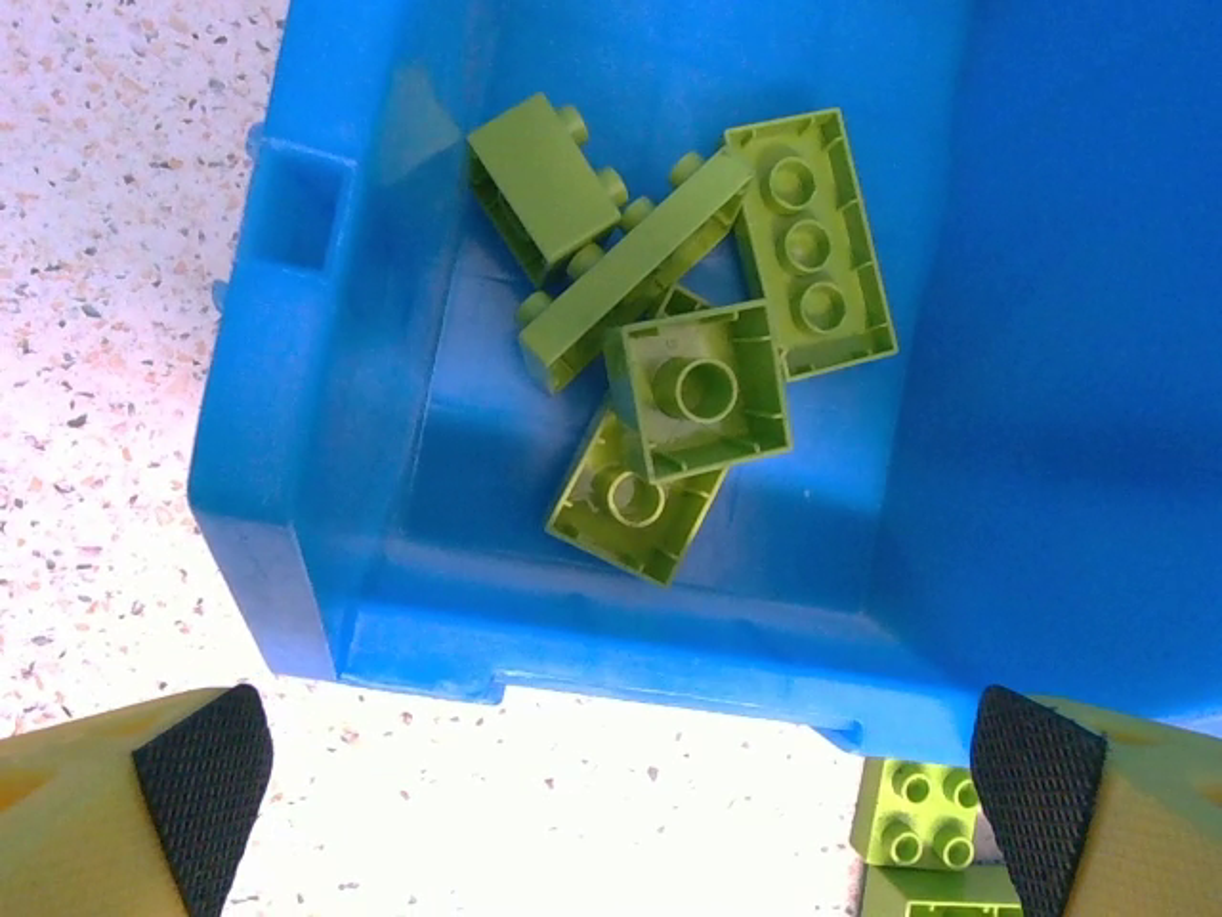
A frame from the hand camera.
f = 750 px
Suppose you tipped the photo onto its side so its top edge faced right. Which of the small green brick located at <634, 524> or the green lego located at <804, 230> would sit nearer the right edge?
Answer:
the green lego
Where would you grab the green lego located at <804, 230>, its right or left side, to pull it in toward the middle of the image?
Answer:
left
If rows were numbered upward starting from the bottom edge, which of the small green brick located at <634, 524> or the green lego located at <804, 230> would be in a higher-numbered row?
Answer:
the green lego
